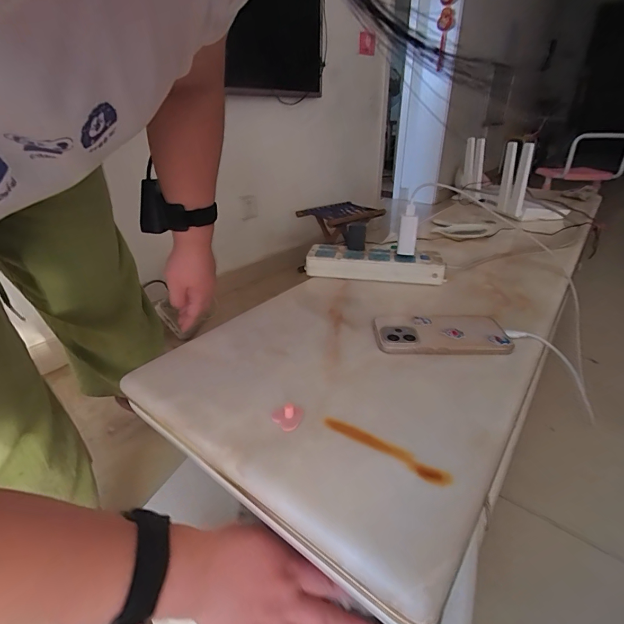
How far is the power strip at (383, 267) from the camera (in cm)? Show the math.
Edges: (305, 258), (445, 269)
Actual span across the view ≈ 24.4 cm
Apparent span = √((445 − 305)² + (269 − 258)²) = 140 px
Focal length ≈ 370 px
Distance from the camera = focal length × actual span / apparent span = 370 × 24.4 / 140 = 64.5 cm
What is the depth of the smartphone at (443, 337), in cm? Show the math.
Edges: (374, 334), (507, 335)
Actual span across the view ≈ 16.8 cm
Apparent span = √((507 − 374)² + (335 − 334)²) = 133 px
Distance from the camera = focal length × actual span / apparent span = 370 × 16.8 / 133 = 46.7 cm
